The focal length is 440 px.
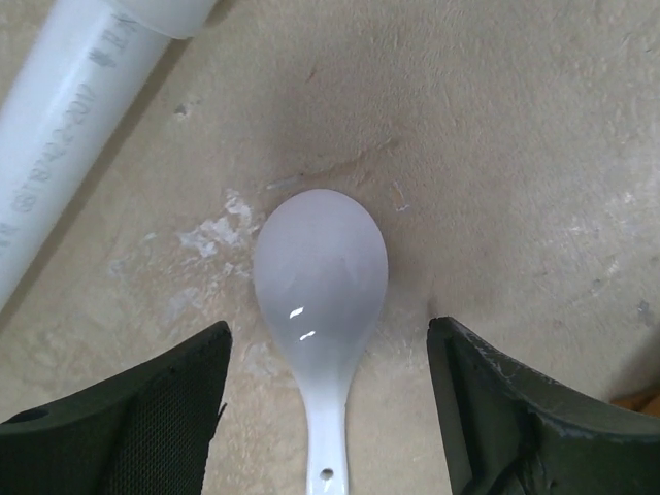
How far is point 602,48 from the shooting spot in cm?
11.5

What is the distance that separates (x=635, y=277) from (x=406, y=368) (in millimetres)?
83

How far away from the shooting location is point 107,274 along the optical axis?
0.552 ft

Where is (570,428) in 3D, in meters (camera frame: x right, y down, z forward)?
(0.034, 0.025, 0.059)

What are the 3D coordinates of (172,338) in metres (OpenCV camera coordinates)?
(-0.060, 0.035, 0.175)

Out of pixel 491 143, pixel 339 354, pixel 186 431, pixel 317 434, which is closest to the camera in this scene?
pixel 186 431

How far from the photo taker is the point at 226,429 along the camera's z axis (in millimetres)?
189

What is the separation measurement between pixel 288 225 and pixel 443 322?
59 millimetres

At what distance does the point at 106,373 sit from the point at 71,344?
18mm

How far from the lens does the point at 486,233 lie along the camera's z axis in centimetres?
14.0

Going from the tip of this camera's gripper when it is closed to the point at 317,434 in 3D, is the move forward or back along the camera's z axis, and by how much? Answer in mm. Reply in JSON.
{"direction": "forward", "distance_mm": 31}

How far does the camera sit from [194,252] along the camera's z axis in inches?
6.26

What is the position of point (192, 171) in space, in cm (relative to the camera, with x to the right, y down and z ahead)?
(-4.5, -2.5, 14.8)

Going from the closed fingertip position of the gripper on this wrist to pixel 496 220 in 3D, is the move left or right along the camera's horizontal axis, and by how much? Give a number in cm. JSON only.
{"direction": "right", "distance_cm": 5.1}

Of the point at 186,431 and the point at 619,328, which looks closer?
the point at 186,431

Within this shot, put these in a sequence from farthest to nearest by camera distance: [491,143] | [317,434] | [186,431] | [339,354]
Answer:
1. [317,434]
2. [339,354]
3. [491,143]
4. [186,431]

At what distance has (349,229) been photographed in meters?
0.138

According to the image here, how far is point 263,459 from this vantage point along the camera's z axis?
19.2 centimetres

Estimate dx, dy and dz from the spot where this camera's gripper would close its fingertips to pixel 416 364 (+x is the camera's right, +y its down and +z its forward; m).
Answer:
(0.030, 0.017, 0.014)

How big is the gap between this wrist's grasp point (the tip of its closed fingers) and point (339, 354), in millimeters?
11

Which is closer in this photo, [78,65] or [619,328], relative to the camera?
[78,65]

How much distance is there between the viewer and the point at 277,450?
18.9cm

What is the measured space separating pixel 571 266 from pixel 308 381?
0.100 metres

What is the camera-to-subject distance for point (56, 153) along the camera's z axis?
124 millimetres

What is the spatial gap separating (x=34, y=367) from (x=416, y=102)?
18.6cm

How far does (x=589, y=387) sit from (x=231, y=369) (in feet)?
0.443
